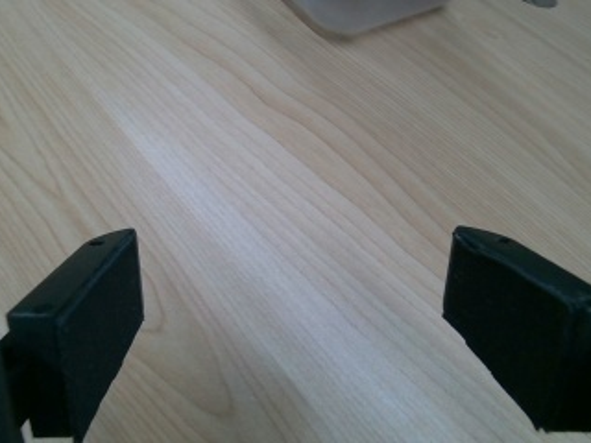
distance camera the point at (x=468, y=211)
The range from the camera to the point at (x=468, y=211) is 20.5 centimeters.
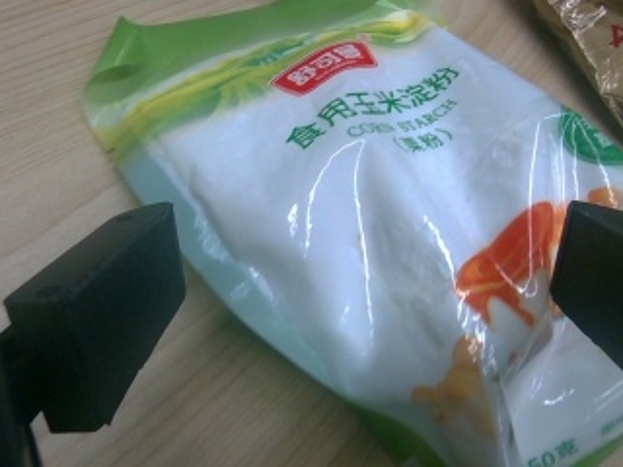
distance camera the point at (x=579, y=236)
The range from the camera to the point at (x=579, y=236) is 8.1 centimeters.
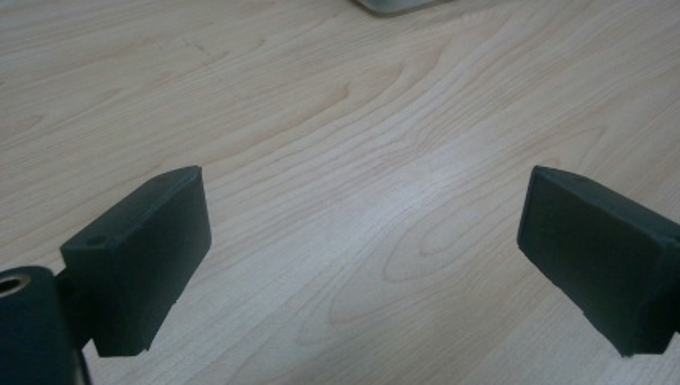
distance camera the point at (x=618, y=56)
The range from the camera to the point at (x=618, y=56) is 26.9 centimeters.
